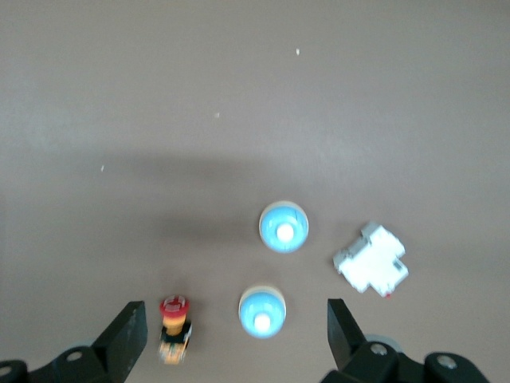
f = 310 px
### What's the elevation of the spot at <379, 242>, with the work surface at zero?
around 3.6 cm

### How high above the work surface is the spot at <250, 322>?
around 3.4 cm

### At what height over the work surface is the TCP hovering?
around 24.7 cm

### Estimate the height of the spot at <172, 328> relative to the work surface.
around 2.7 cm

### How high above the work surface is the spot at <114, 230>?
around 0.0 cm

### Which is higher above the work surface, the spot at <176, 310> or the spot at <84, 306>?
the spot at <176, 310>

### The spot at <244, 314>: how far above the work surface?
around 3.0 cm

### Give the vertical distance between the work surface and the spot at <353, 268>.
around 3.5 cm

